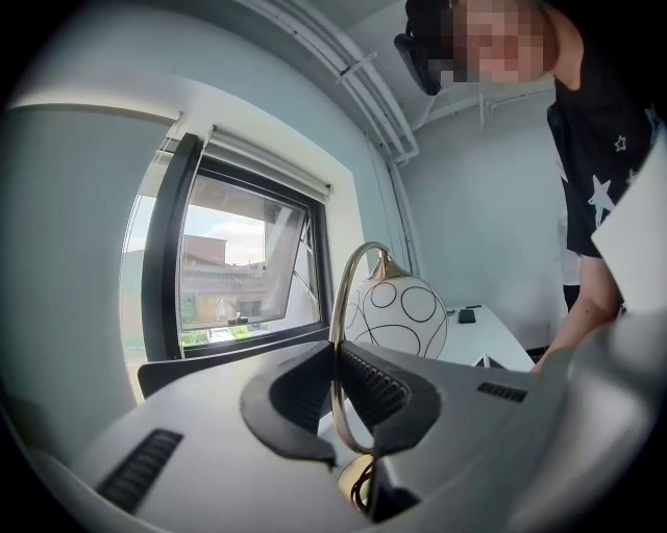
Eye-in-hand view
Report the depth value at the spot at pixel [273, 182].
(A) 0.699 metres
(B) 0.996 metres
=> (A)
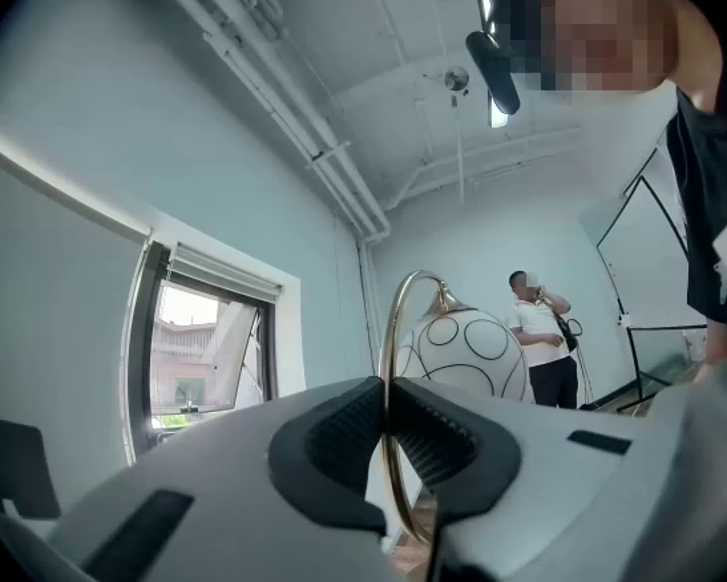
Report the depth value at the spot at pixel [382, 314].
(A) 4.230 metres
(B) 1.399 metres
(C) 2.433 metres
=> (C)
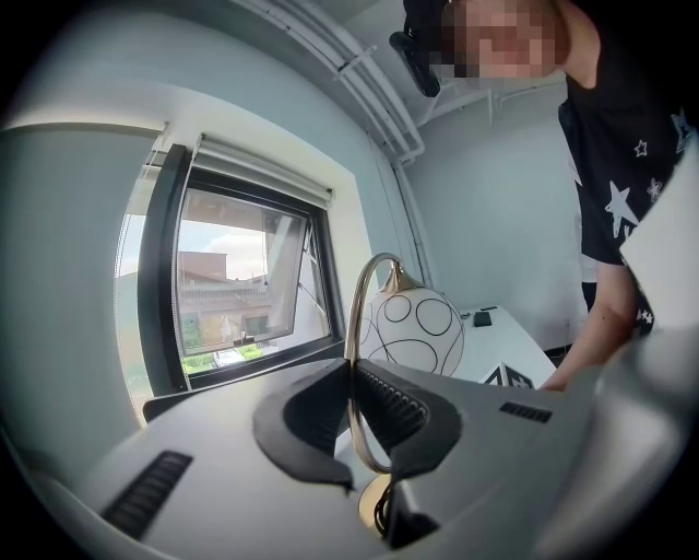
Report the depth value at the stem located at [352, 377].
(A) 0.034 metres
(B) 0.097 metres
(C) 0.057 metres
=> (B)
